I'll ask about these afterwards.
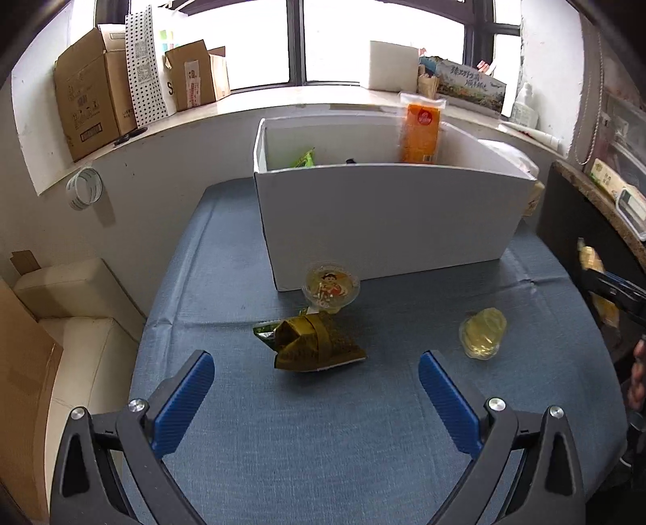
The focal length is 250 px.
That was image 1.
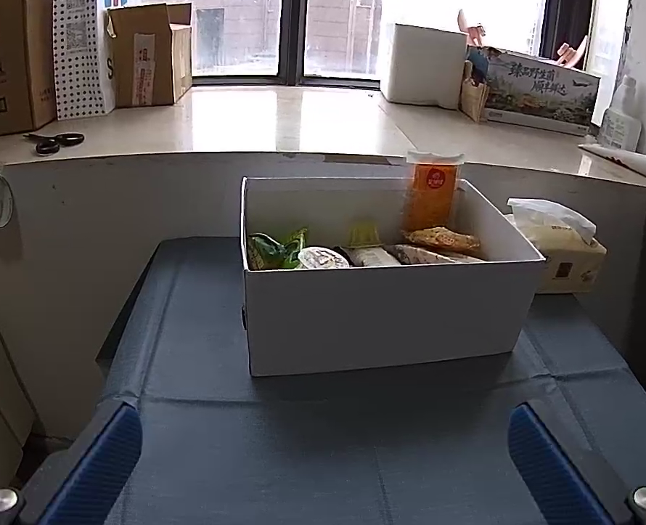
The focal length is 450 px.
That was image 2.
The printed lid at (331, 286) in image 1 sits 0.201 metres from the camera.
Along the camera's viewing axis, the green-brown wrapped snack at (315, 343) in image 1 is 0.166 metres out.
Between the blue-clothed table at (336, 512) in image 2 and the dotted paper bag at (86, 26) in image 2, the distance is 0.869 metres.
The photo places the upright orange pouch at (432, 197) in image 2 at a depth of 0.557 metres.
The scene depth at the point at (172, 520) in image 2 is 0.280 metres.
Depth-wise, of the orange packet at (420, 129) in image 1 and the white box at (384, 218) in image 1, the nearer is the white box.
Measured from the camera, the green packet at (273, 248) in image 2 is 0.480 metres away.
